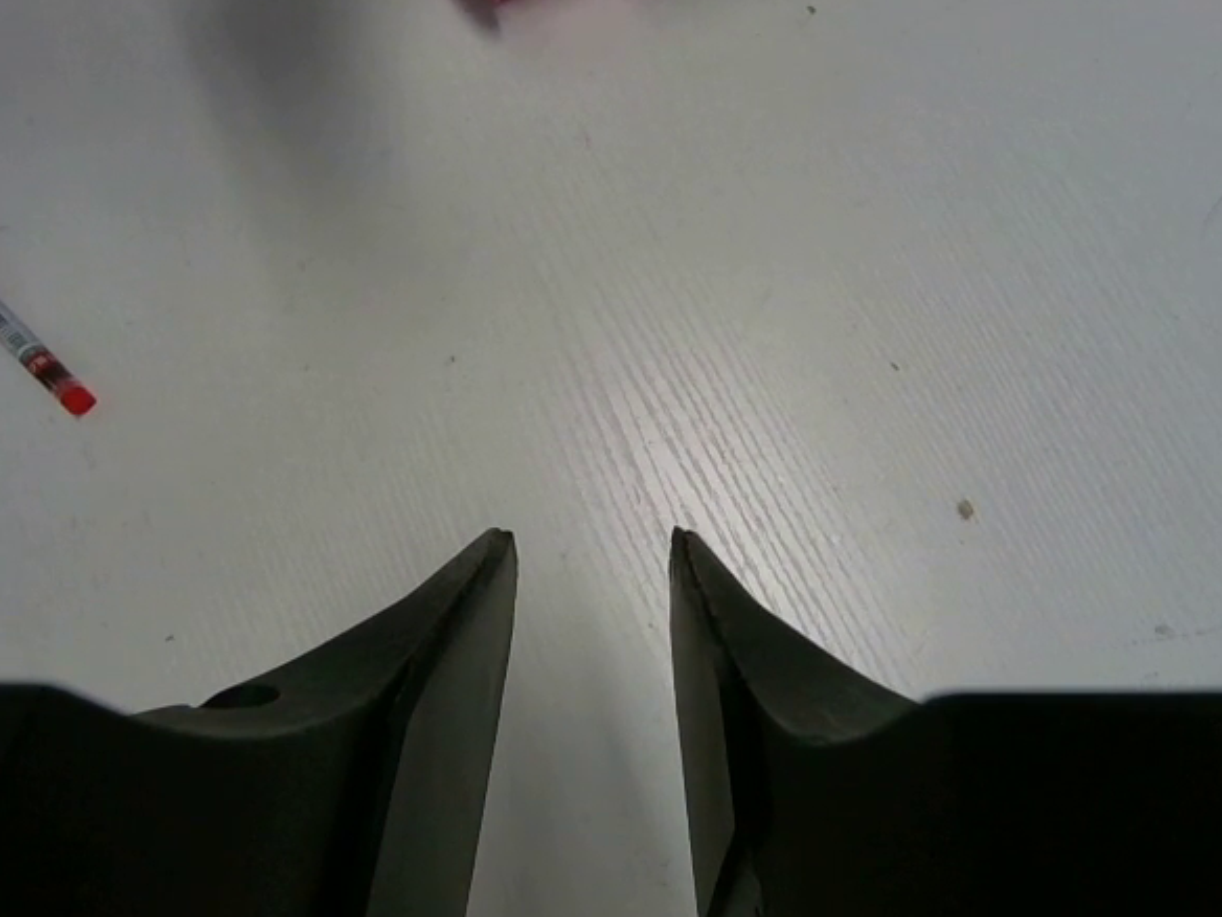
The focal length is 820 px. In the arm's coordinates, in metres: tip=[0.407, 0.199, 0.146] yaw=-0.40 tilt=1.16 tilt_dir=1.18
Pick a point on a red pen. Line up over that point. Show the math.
Red pen: at (13, 333)
Spot straight below the gripper: (611, 615)
Offset right in the image: about -0.219 m
Offset up in the image: about 0.097 m
Image right, in the arm's axes = (cos(yaw), sin(yaw)) = (cos(-0.40), sin(-0.40)) = (0.921, -0.389)
Image up, in the arm's axes = (-sin(yaw), cos(yaw)) = (0.389, 0.921)
Move = offset right * image right + offset up * image up = -0.219 * (0.921, -0.389) + 0.097 * (0.389, 0.921) = (-0.164, 0.175) m
Target = tip + move = (0.407, 0.199) + (-0.164, 0.175) = (0.243, 0.374) m
Distance to move = sqrt((-0.164)^2 + 0.175^2) = 0.240 m
Lined up before the move (within 0.02 m)? 0.240 >= 0.02, so no
